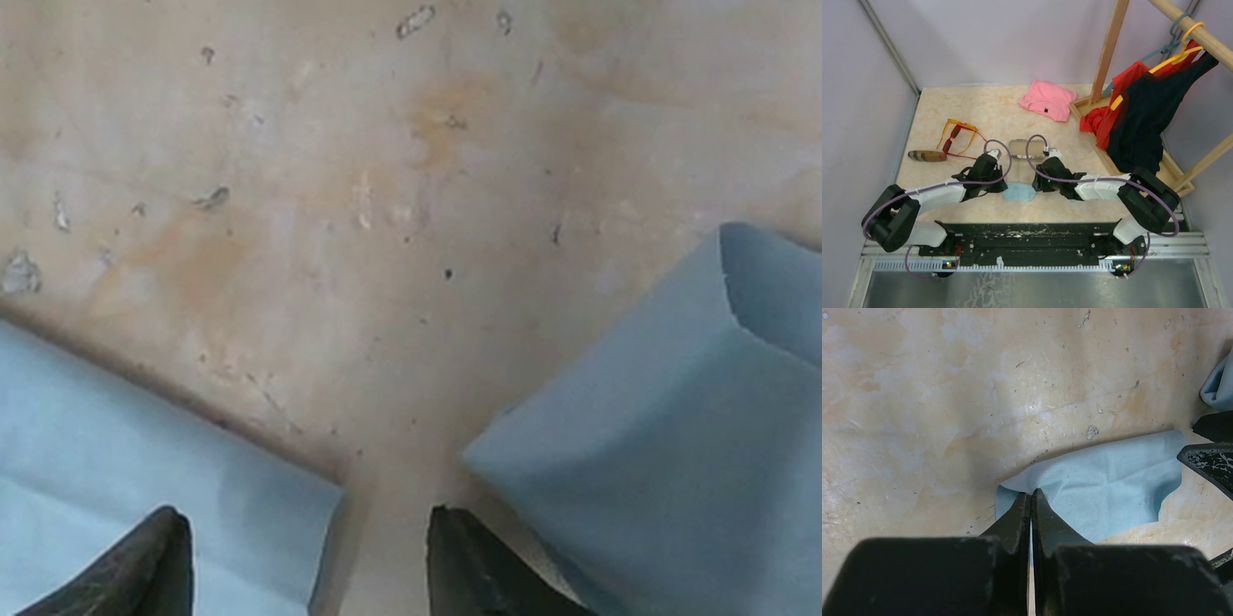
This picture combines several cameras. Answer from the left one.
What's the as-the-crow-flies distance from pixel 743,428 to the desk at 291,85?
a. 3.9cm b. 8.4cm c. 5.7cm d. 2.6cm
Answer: b.
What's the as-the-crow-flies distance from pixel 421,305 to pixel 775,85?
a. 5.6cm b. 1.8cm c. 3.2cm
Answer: a.
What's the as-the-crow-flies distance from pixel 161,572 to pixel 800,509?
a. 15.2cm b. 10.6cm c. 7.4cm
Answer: c.
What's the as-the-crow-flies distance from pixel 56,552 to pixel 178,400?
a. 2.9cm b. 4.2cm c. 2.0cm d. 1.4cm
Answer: b.
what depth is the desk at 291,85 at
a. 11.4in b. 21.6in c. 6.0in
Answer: c.
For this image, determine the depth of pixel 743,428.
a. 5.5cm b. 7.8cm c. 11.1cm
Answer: c.
